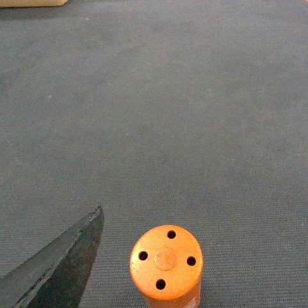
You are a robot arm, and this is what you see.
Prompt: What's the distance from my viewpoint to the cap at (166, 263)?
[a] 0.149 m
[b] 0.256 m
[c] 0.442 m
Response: a

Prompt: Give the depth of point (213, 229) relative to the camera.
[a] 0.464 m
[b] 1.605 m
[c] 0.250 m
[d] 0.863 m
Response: c

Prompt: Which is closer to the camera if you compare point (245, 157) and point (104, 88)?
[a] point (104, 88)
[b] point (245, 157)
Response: b

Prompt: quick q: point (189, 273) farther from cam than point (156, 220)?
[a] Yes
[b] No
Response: b

